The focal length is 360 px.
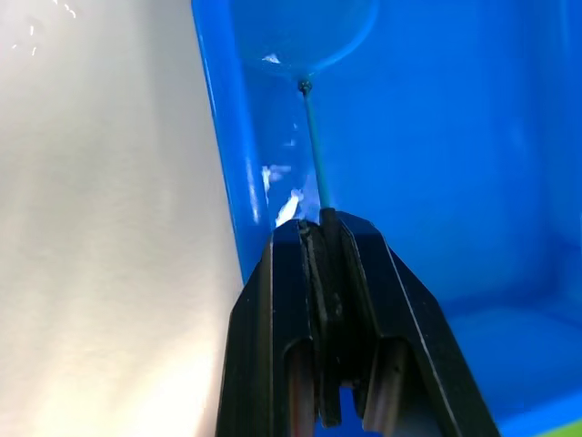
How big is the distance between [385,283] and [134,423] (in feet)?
0.525

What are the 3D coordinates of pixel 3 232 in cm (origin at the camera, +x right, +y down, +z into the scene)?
(-12.1, 0.7, 14.8)

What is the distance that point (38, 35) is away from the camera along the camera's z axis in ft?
0.482

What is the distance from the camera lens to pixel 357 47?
156 mm

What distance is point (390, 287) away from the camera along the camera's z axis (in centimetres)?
6.2

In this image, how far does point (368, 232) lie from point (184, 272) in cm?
11.4

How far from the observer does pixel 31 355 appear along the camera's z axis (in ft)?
0.501

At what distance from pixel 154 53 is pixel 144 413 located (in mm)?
164

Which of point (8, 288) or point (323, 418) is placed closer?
point (323, 418)

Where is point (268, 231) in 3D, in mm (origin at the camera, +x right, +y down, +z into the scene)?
(-6, 4, 94)

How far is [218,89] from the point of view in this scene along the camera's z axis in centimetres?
9.1

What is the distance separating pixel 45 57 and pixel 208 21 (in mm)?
103

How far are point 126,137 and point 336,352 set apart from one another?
137mm

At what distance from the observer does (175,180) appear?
0.526 feet

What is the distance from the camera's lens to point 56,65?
150 mm

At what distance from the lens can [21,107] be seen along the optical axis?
0.148m

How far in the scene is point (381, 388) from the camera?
59 mm

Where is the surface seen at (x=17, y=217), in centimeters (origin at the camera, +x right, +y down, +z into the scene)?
(-11.6, 0.0, 14.9)

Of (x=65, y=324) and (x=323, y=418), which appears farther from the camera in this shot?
(x=65, y=324)

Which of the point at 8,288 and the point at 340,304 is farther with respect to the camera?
the point at 8,288

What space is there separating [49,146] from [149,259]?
64 millimetres
